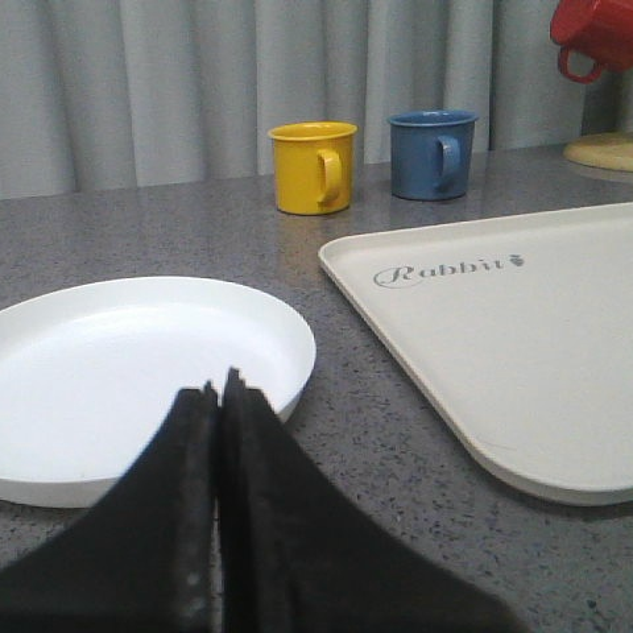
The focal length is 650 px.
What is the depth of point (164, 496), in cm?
8.1
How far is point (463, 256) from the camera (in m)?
0.432
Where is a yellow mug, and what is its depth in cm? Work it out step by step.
Location: (314, 166)
Endpoints: (274, 168), (352, 168)
Size in pixels = 352 - 274 = 78 px
Real size: about 6.7 cm
Depth = focal length * real size / size in pixels = 650 * 6.7 / 78 = 55.8 cm
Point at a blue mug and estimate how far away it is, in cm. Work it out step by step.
Location: (433, 154)
Endpoints: (391, 155), (470, 155)
Size in pixels = 470 - 391 = 79 px
Real size: about 6.7 cm
Depth = focal length * real size / size in pixels = 650 * 6.7 / 79 = 55.1 cm
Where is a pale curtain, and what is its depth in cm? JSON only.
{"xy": [91, 92], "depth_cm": 69.3}
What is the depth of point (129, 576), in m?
0.062
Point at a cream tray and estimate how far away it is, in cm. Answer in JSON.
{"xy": [538, 358], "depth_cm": 30.6}
